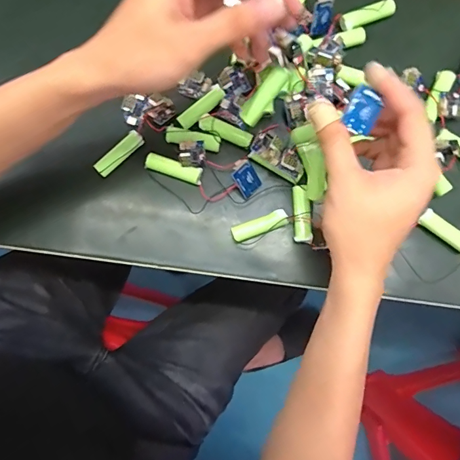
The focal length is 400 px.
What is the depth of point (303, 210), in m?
0.344
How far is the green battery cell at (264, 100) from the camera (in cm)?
29.6
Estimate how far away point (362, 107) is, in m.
0.263
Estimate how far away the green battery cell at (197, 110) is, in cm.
36.8
